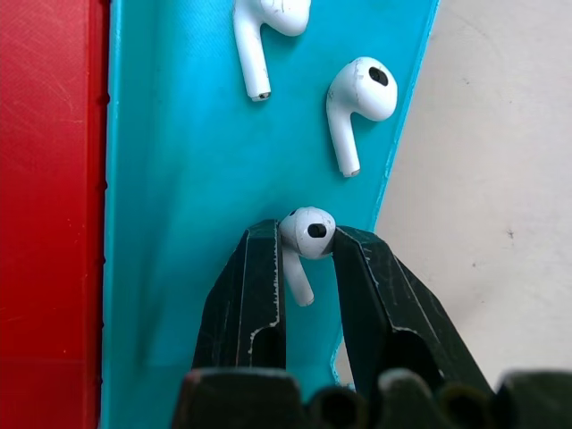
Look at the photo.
Question: Which is closer to the camera if you compare the spot at pixel (104, 133) and the spot at pixel (365, 104)?
Answer: the spot at pixel (104, 133)

Question: quick q: the spot at pixel (264, 155) farther from cam than the spot at pixel (96, 226)?
Answer: yes

Question: What's the camera depth reading for the spot at pixel (455, 231)?
Answer: 13.4 centimetres

Question: In this picture, how far from the camera is the spot at pixel (20, 231)?
Answer: 8.7 centimetres

Question: If you measured straight from the spot at pixel (455, 231) to the spot at pixel (20, 231) with a ruler, what would you get?
Answer: 13.9 centimetres

Question: depth from camera for the spot at pixel (450, 59)
Answer: 11.0 centimetres

Question: Quick check: how far is the spot at pixel (450, 59) from the spot at pixel (365, 104)?
Answer: 3.6 centimetres

